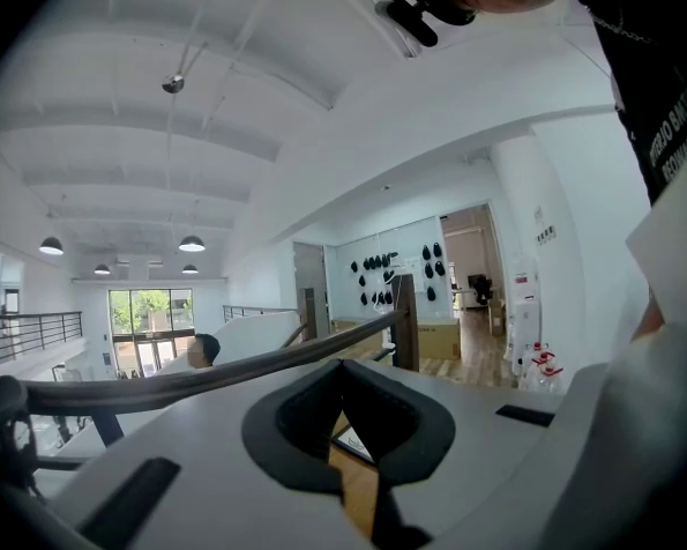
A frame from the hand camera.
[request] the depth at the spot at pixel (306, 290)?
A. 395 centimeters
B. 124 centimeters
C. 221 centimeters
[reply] C
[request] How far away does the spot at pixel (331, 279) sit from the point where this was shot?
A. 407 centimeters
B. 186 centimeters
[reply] A
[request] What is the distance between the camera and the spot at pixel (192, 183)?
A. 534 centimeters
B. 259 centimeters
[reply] B
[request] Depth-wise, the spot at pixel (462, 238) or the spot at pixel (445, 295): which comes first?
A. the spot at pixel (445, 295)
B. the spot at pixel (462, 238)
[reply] A
